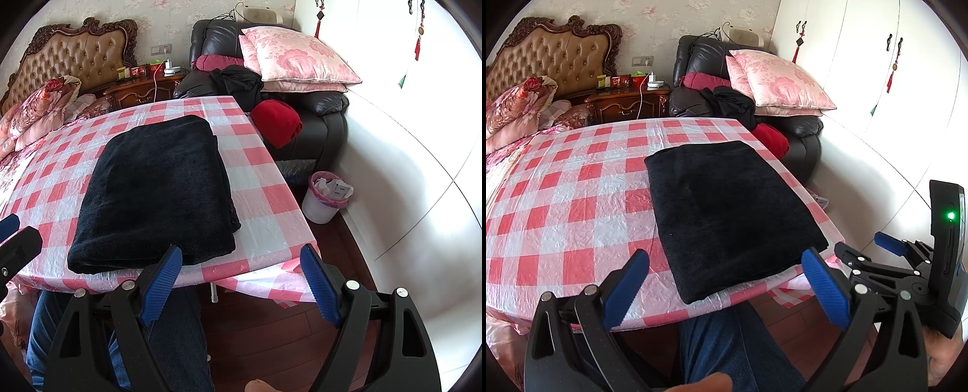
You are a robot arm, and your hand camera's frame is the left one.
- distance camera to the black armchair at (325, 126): 83 centimetres
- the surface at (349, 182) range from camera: 94 centimetres
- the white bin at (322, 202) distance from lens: 87 centimetres
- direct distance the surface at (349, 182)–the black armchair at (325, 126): 35 centimetres
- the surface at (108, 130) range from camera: 41 centimetres
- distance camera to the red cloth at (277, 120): 69 centimetres
